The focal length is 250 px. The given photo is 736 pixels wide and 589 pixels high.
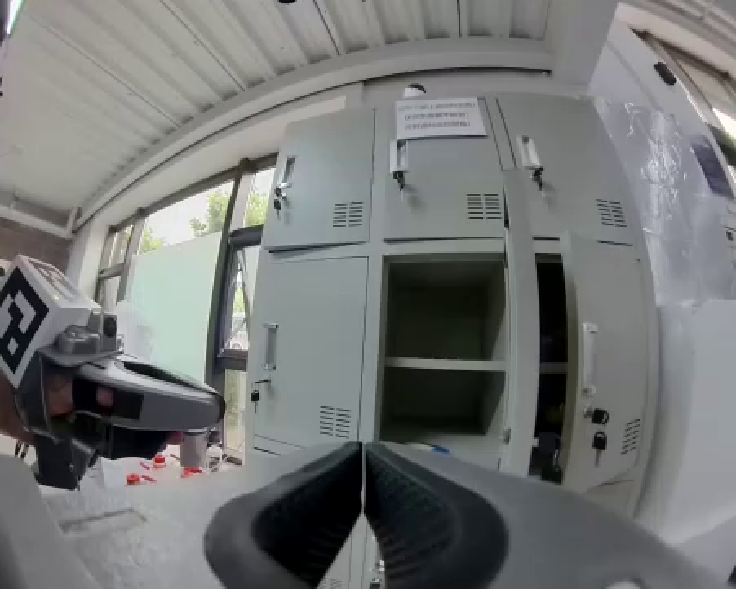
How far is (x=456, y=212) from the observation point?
1.623 feet

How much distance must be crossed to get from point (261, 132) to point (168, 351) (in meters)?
1.870

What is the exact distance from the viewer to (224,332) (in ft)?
4.994

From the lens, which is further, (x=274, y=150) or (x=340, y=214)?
(x=274, y=150)

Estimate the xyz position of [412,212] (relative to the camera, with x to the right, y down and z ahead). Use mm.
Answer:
(93, -174, 515)

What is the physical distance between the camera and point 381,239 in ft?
1.730

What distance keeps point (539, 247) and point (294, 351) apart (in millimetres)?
556

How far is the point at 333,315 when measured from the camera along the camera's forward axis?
51.4 centimetres

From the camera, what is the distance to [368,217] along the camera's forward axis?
0.545 meters

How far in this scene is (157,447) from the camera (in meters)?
0.140

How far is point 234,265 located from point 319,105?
1.218 metres

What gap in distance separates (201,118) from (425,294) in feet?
7.053

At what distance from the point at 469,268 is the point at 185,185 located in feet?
8.696

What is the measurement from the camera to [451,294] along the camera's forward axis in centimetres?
87.5

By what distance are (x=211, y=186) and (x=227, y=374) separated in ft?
5.438

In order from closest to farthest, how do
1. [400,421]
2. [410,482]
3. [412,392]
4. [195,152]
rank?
[410,482] → [400,421] → [412,392] → [195,152]

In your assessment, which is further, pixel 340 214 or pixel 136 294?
pixel 136 294

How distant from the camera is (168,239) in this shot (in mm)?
1994

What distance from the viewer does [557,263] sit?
45.3cm

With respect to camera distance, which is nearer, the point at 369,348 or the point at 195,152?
the point at 369,348

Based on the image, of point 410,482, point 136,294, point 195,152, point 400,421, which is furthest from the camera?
point 136,294

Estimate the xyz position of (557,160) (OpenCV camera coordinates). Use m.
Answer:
(0.432, -0.316, 0.463)

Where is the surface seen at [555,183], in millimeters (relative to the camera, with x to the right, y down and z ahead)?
(408, -251, 454)
